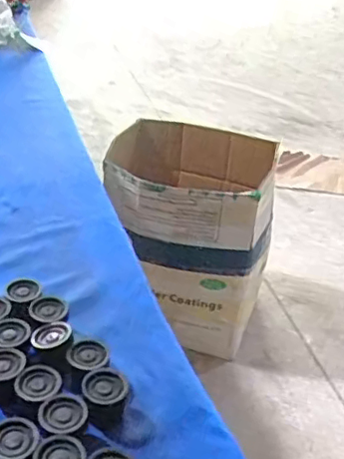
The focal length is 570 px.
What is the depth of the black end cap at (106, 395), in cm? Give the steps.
Edges: (106, 367), (106, 429)
True size ≈ 4.8 cm
Apparent size = 429 − 367 = 62 px
Distance from the camera = focal length × true size ÷ apparent size = 570 × 4.8 ÷ 62 = 44.1 cm
